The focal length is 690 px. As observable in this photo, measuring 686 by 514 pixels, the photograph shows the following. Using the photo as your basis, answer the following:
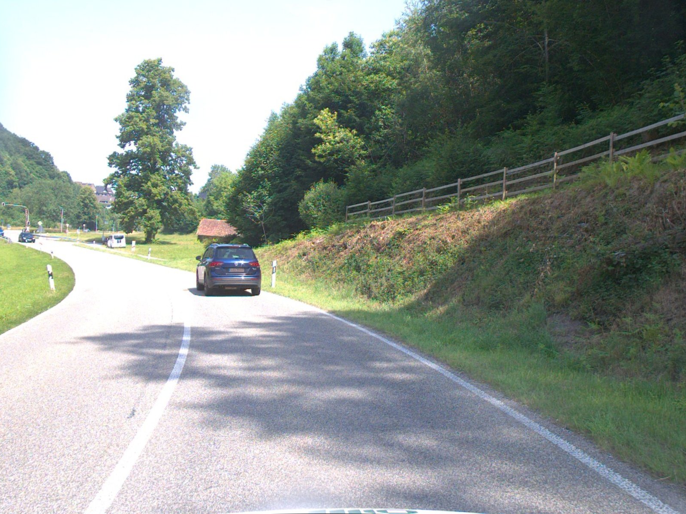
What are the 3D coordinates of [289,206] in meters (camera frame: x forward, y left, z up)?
(53.03, 4.10, 3.73)

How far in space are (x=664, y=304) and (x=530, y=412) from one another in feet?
14.0

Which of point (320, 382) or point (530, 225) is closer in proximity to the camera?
point (320, 382)

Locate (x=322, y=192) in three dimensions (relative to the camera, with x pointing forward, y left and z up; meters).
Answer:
(43.53, 1.27, 3.87)

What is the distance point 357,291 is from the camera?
24218mm

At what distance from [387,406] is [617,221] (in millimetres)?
7728

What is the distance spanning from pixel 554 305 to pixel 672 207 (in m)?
2.49

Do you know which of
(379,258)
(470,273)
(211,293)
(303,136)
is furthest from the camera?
(303,136)

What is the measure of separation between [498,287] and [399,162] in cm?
3089

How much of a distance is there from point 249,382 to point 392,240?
678 inches

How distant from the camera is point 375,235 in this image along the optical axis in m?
26.9

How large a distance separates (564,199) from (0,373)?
1222 centimetres

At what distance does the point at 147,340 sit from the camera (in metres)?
11.7

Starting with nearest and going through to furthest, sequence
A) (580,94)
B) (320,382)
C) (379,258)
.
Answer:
(320,382) → (379,258) → (580,94)

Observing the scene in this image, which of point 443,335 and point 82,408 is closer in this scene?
point 82,408

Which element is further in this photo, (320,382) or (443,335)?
(443,335)

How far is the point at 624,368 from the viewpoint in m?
8.75

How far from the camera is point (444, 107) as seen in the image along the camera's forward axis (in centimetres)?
3873

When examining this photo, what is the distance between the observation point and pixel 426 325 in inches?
513

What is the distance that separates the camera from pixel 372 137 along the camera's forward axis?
46411mm

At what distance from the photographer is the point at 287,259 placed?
3521 centimetres

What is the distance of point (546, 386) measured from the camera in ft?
24.6

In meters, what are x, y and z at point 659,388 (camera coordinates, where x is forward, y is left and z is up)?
(7.01, -3.16, -1.26)
